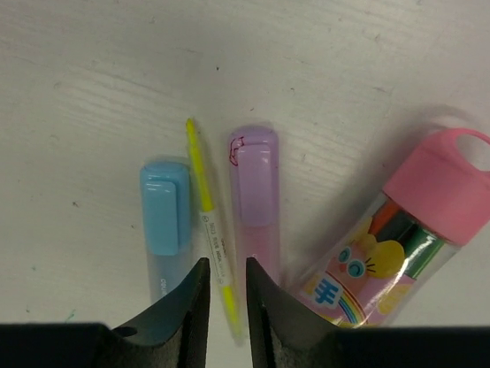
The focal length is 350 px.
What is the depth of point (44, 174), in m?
0.174
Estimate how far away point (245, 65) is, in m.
0.149
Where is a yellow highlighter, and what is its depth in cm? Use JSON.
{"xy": [208, 213], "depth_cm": 18.1}
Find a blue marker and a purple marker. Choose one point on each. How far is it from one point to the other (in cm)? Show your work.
Blue marker: at (164, 180), depth ≈ 16.2 cm
Purple marker: at (253, 144), depth ≈ 15.3 cm
Difference across the image ≈ 4.3 cm
Depth difference = 16.2 - 15.3 = 0.9 cm
Distance = √(difference across the image² + depth difference²) = √(4.3² + 0.9²) = 4.4 cm
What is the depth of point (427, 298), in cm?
20.9
